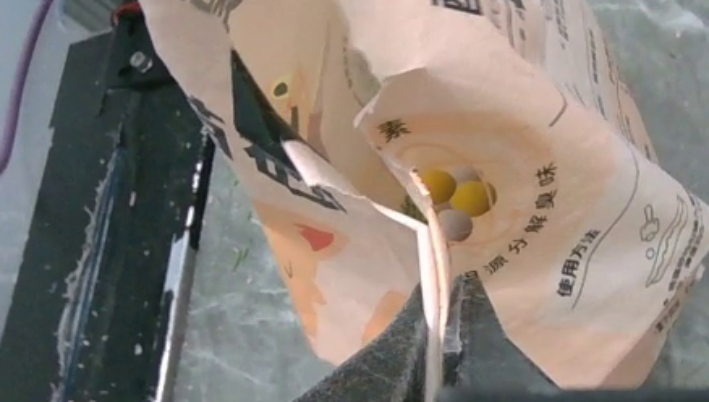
Prompt: Estimate the real-world distance between the surface at (433, 360) and the surface at (361, 300). Report lengths in centimeters. Number only.
Response: 8.8

Prompt: Find the depth of the surface at (433, 360). Report lengths in centimeters. Number only.
Response: 10.0

Prompt: Let me know the depth of the surface at (88, 397). Report lengths in centimeters. Number only.
Response: 39.4

Prompt: Compute the depth of the surface at (59, 28) in camera coordinates. Report lengths in centimeters. Number only.
Response: 53.1

Prompt: Give the depth of the surface at (361, 300) relative to the camera. Report lengths in centimeters. Number only.
Response: 18.7

Prompt: Compute the depth of the surface at (128, 36) in camera coordinates. Report lengths in centimeters. Number only.
Response: 48.3

